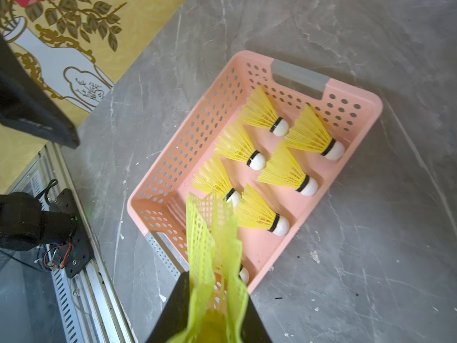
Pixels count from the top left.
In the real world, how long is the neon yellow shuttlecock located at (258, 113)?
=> Approx. 69mm
